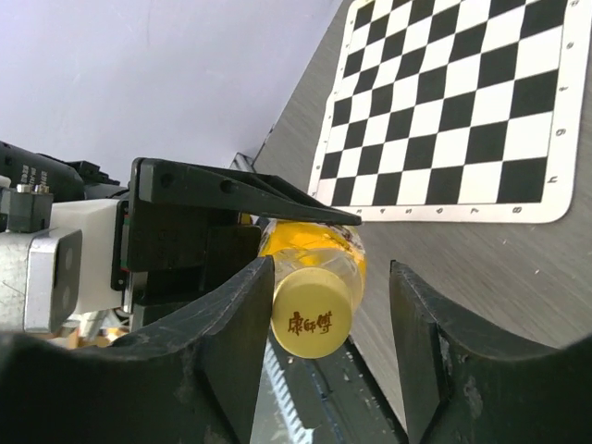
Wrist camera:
- required lateral move for the chessboard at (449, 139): right
- finger-to-yellow cap gap: 1.6 cm
- TCP approach distance the chessboard: 22.1 cm
- the yellow-orange plastic bottle offset from gripper (L/R): left by 0.7 cm
